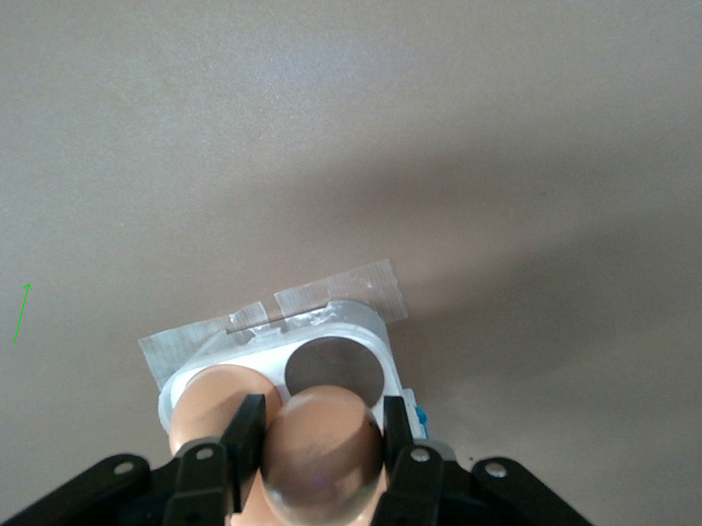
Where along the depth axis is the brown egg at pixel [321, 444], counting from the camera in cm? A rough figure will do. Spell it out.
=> Fourteen centimetres
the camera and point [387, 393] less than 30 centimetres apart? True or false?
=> True
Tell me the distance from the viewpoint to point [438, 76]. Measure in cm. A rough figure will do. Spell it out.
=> Seventeen centimetres
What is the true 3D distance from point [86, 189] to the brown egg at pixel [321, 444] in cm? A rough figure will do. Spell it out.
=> Fifteen centimetres
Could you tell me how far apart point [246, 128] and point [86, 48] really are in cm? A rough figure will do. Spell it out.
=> Seven centimetres
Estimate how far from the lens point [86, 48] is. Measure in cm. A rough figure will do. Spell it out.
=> Seventeen centimetres
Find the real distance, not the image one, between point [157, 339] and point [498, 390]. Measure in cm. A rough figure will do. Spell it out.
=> Seventeen centimetres
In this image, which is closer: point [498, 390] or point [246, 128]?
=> Point [246, 128]
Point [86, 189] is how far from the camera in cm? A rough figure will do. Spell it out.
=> Nineteen centimetres
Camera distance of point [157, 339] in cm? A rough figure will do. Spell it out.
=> Twenty-one centimetres
